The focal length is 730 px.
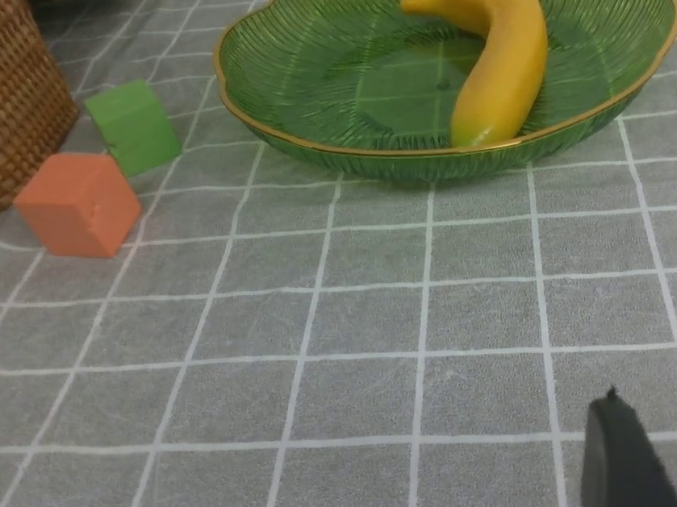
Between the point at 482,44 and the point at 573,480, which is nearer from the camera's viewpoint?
the point at 573,480

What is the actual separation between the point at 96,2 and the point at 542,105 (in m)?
0.409

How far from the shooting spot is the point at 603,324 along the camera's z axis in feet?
0.909

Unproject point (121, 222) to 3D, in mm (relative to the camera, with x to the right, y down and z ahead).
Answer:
(-107, -15, 376)

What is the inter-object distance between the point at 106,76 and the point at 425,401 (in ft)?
1.191

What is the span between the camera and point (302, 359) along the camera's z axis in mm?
296

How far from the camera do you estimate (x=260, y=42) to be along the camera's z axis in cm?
45.2

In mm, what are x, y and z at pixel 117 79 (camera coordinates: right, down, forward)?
(-148, -117, 516)

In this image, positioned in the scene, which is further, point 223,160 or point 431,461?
point 223,160

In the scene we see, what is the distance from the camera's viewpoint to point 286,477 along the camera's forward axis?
257 mm

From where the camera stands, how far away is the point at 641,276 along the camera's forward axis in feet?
0.957

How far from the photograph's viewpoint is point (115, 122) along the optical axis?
1.331 feet

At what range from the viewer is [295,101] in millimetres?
448

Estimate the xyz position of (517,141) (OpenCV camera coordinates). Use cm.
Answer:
(7.9, -5.0, 31.8)

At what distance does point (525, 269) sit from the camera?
0.308m

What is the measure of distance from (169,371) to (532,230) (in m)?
0.169

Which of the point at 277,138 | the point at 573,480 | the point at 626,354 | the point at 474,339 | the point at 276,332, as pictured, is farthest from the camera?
the point at 277,138

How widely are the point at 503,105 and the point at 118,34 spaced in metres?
0.339

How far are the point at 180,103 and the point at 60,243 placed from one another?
0.466 ft

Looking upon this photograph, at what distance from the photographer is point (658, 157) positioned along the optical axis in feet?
1.134

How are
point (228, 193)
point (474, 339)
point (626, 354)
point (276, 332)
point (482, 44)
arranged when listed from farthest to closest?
point (482, 44) > point (228, 193) > point (276, 332) > point (474, 339) > point (626, 354)

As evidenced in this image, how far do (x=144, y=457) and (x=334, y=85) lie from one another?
266mm
